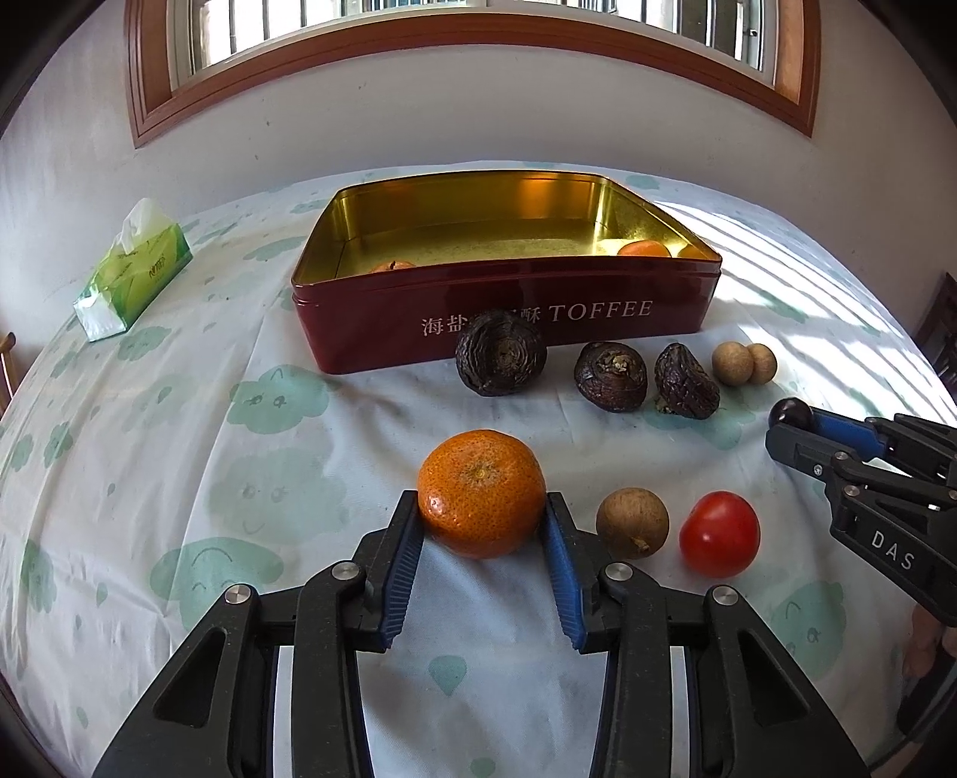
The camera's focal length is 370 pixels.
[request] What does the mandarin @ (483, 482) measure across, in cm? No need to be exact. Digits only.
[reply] 4
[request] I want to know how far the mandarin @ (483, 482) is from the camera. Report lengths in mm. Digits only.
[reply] 103
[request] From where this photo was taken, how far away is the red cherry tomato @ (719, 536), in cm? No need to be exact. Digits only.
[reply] 9
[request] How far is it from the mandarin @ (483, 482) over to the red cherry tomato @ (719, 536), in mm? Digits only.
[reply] 78
